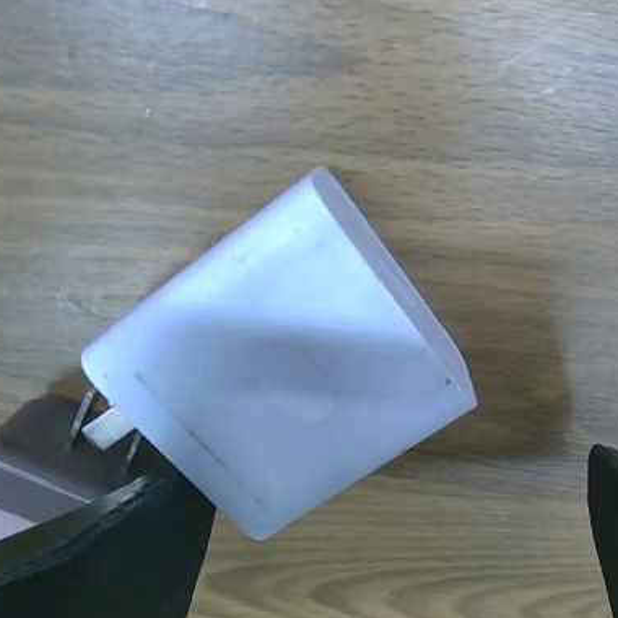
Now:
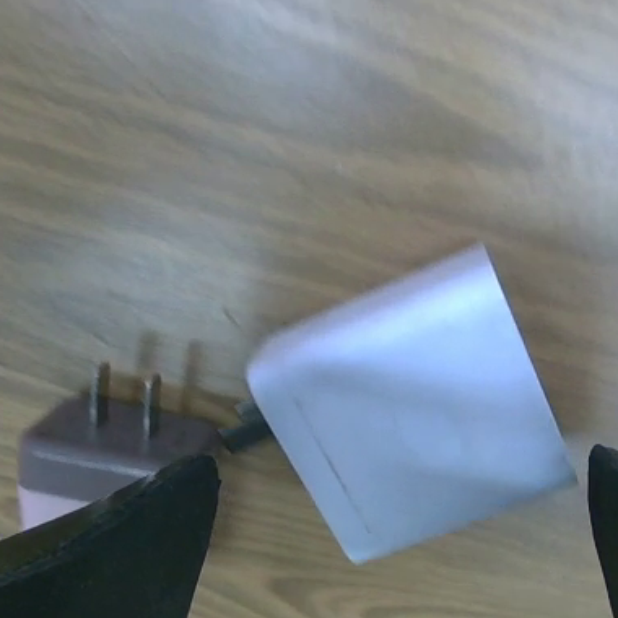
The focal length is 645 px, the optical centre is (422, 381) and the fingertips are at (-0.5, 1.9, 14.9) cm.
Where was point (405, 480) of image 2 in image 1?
[283, 441]
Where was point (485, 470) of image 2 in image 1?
[369, 414]
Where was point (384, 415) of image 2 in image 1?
[235, 373]
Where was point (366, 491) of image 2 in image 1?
[244, 461]
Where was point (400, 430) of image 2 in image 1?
[259, 386]
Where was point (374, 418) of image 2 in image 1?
[228, 379]
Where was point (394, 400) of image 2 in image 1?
[243, 354]
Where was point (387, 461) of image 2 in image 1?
[256, 423]
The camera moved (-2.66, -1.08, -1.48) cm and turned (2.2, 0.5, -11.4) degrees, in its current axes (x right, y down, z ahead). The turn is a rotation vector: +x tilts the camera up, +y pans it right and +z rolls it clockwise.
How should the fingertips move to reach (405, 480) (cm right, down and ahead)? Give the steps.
In image 1: (283, 441)
Lens distortion: small
With the camera's turn undone = (283, 441) rotated by (-2.2, -0.5, 11.4) degrees = (265, 437)
Disparity in x = 265 - 405 = -140 px
Pixels from centre = 265 - 422 = -157 px
Depth = (focal length × move right - pixels from centre × move ahead) / disparity = (645 × (-2.66) - (-157) × (-1.48)) / (-140) = (-1715.7 - 232.36) / (-140) = -1948.06 / (-140) = 13.9 cm
Right of the camera = (x - centre x) × depth / focal length = (405 - 422) × 13.9 / 645 = -0.4 cm
Down from the camera = (y - centre y) × depth / focal length = (480 - 381) × 13.9 / 645 = 2.1 cm
Offset = (right, down, depth) - fingertips = (-0.4, 2.1, 13.9) - (-0.5, 1.9, 14.9) = (0.1, 0.2, -1.0) cm
Is that point where the fingertips would close? yes
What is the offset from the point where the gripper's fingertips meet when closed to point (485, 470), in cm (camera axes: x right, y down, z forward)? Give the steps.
In image 1: (369, 414)
Lens distortion: small
With the camera's turn undone = (369, 414) rotated by (-2.2, -0.5, 11.4) degrees = (355, 427)
Disparity in x = 355 - 485 = -130 px
Pixels from centre = 355 - 422 = -67 px
Depth = (focal length × move right - pixels from centre × move ahead) / disparity = (645 × (-2.66) - (-67) × (-1.48)) / (-130) = (-1715.7 - 99.16) / (-130) = -1814.86 / (-130) = 14.0 cm
Right of the camera = (x - centre x) × depth / focal length = (485 - 422) × 14.0 / 645 = 1.4 cm
Down from the camera = (y - centre y) × depth / focal length = (470 - 381) × 14.0 / 645 = 1.9 cm
Offset = (right, down, depth) - fingertips = (1.4, 1.9, 14.0) - (-0.5, 1.9, 14.9) = (1.9, 0.0, -0.9) cm
Is that point where the fingertips would close? yes
